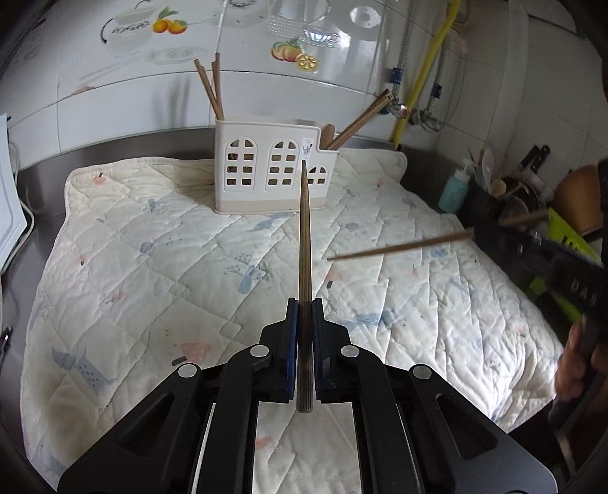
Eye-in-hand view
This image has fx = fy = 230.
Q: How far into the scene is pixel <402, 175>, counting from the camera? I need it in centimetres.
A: Approx. 59.3 cm.
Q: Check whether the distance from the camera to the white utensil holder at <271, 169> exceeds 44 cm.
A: No.
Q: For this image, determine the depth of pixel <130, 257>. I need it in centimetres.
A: Approx. 23.2 cm.
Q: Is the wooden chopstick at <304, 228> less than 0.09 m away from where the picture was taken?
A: No.
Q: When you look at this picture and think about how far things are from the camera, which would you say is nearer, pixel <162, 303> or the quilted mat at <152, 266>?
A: Pixel <162, 303>.
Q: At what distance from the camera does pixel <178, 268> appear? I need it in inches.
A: Approx. 9.4 in.
